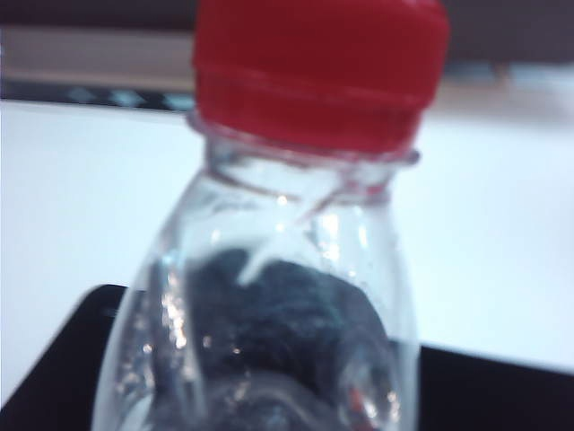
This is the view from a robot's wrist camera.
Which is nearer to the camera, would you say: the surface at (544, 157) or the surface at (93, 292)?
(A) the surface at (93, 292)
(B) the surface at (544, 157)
A

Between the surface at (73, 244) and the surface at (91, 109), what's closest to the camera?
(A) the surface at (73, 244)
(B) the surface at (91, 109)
A

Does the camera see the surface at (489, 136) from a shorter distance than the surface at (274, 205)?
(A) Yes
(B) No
B

